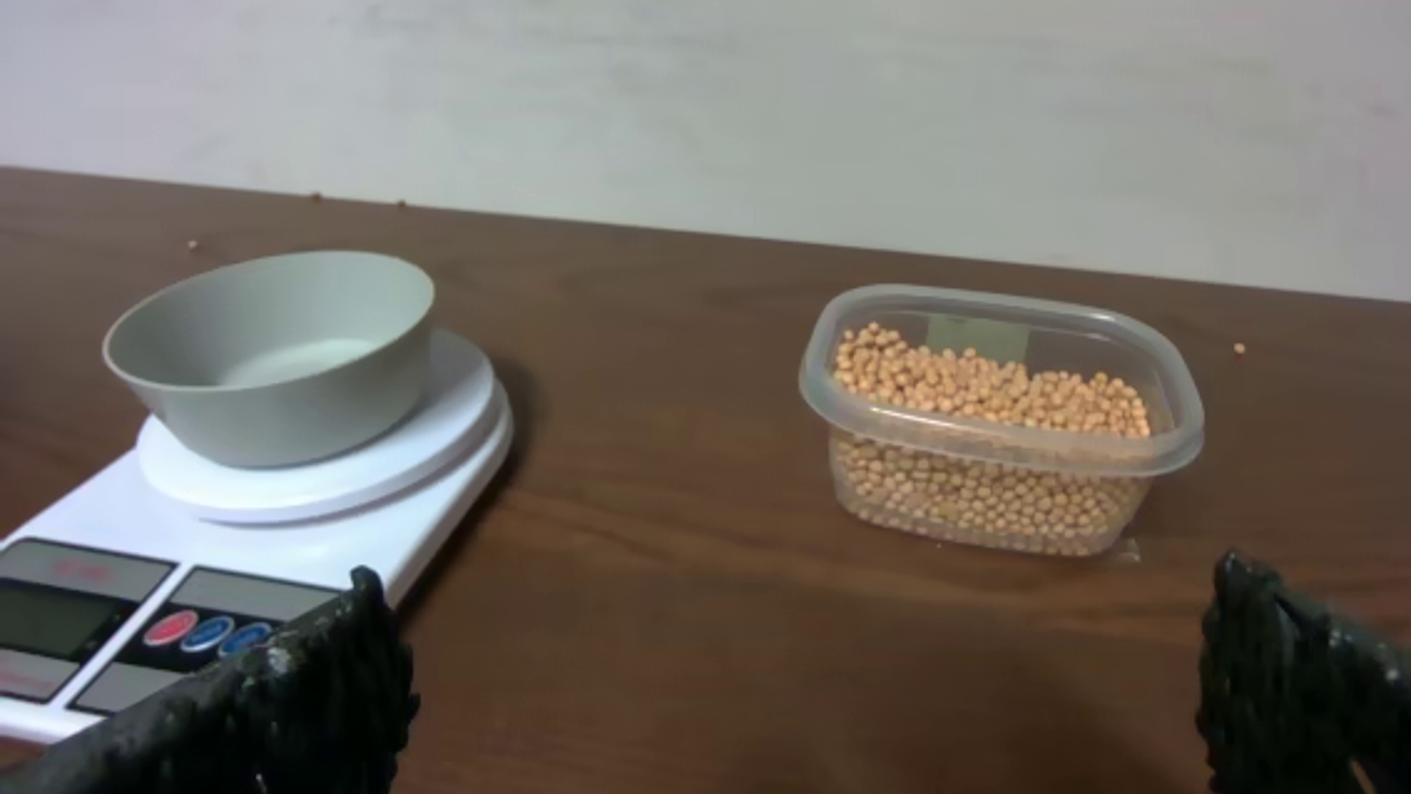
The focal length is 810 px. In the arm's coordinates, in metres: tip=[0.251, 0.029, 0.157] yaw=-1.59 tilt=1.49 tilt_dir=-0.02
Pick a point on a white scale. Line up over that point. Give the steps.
White scale: at (172, 578)
Going straight down, the gripper lands: below the image
Gap right in the image: about -0.219 m
Gap up in the image: about 0.146 m
Image right, in the arm's axes = (cos(yaw), sin(yaw)) = (cos(-1.59), sin(-1.59)) = (-0.019, -1.000)
Image up, in the arm's axes = (-sin(yaw), cos(yaw)) = (1.000, -0.019)
Move = gap right * image right + gap up * image up = -0.219 * (-0.019, -1.000) + 0.146 * (1.000, -0.019) = (0.150, 0.216) m
Goal = tip + move = (0.251, 0.029) + (0.150, 0.216) = (0.401, 0.245) m
Distance to move = sqrt(0.150^2 + 0.216^2) = 0.263 m
Lined up to begin with (within 0.02 m)? 0.263 >= 0.02, so no
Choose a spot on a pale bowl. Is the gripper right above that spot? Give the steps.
Pale bowl: at (274, 352)
Going straight down, the gripper lands: below the image
Gap right in the image: about -0.238 m
Gap up in the image: about 0.260 m
Image right, in the arm's axes = (cos(yaw), sin(yaw)) = (cos(-1.59), sin(-1.59)) = (-0.019, -1.000)
Image up, in the arm's axes = (-sin(yaw), cos(yaw)) = (1.000, -0.019)
Move = gap right * image right + gap up * image up = -0.238 * (-0.019, -1.000) + 0.260 * (1.000, -0.019) = (0.265, 0.233) m
Goal = tip + move = (0.251, 0.029) + (0.265, 0.233) = (0.516, 0.262) m
Distance to move = sqrt(0.265^2 + 0.233^2) = 0.353 m
Lined up (within 0.02 m)? 0.353 >= 0.02, so no
